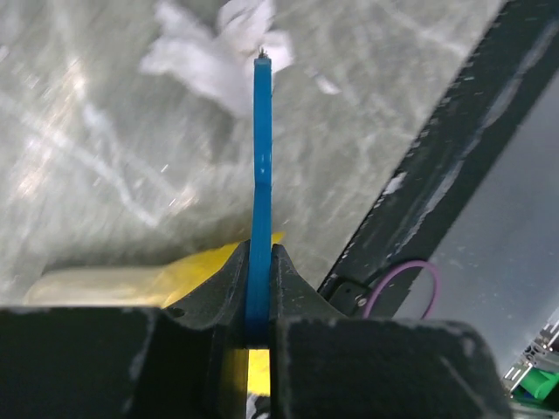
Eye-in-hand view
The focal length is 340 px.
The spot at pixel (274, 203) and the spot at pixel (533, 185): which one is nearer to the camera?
The spot at pixel (274, 203)

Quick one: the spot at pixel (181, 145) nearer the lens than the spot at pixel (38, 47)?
No

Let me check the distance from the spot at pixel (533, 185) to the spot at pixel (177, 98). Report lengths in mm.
445 mm

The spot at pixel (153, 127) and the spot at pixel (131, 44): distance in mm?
57 mm

